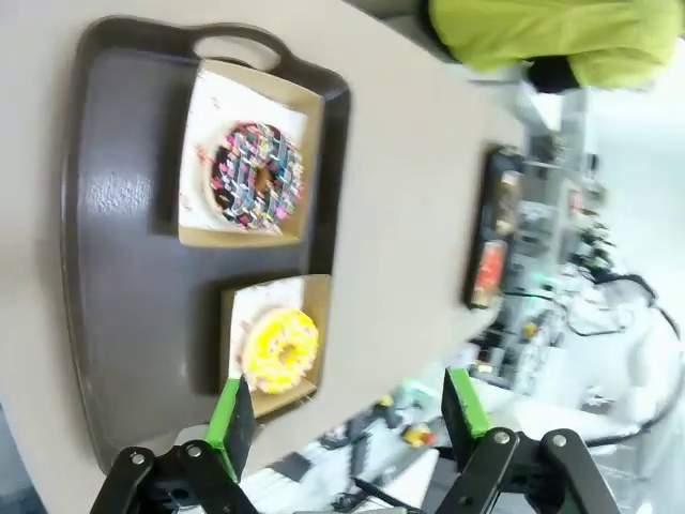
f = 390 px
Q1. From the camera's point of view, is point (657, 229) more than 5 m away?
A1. No

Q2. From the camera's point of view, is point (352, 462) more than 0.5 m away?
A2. Yes

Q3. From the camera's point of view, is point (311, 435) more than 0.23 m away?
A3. Yes

